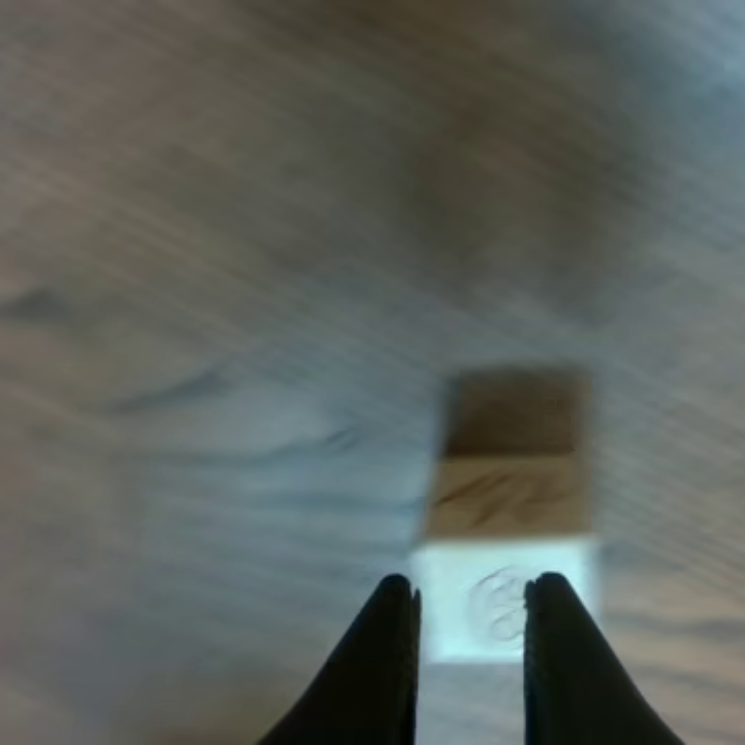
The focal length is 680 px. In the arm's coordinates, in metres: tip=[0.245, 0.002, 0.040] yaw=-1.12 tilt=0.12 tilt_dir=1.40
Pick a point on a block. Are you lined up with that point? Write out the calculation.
Block: at (508, 528)
Spot straight below the gripper: (477, 470)
Gap right in the picture ~ 0.007 m
Gap up in the picture ~ -0.004 m
Picture right, in the arm's axes = (cos(yaw), sin(yaw)) = (cos(-1.12), sin(-1.12)) = (0.436, -0.900)
Picture up, in the arm's axes = (-sin(yaw), cos(yaw)) = (0.900, 0.436)
Move = gap right * picture right + gap up * picture up = 0.007 * (0.436, -0.900) + (-0.004) * (0.900, 0.436) = (-0.001, -0.008) m
Target = tip + move = (0.245, 0.002) + (-0.001, -0.008) = (0.244, -0.006) m
Distance to move = sqrt((-0.001)**2 + (-0.008)**2) = 0.008 m
Lined up (within 0.02 m)? 0.008 < 0.02, so yes
